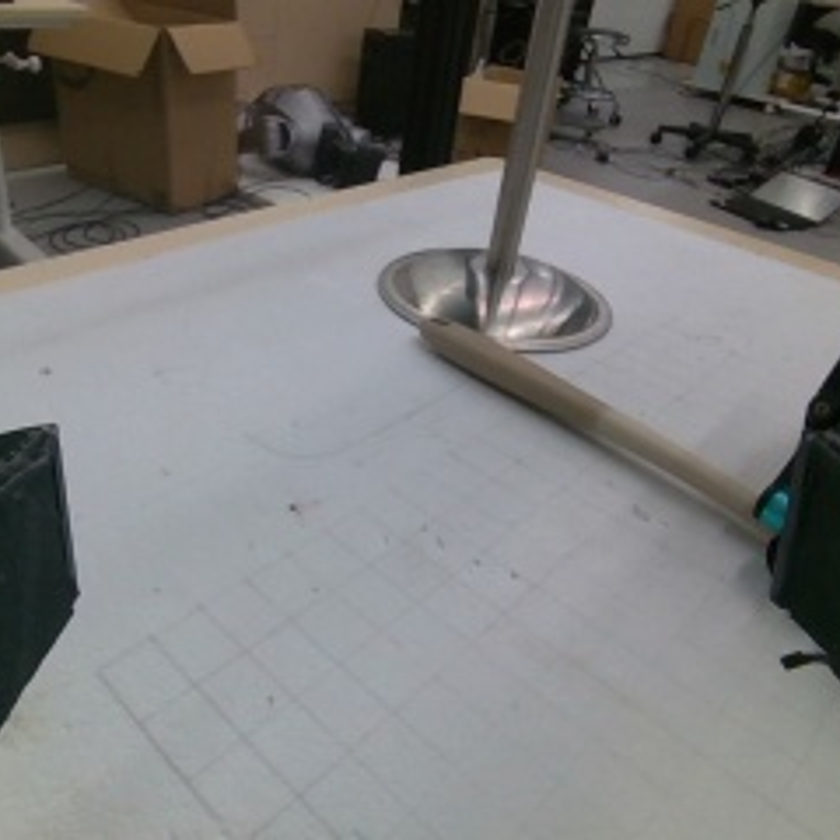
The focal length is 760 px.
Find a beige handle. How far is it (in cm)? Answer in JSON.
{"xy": [456, 341], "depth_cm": 40.8}
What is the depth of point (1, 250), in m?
1.873
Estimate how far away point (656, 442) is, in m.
0.343
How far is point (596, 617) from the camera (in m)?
0.267
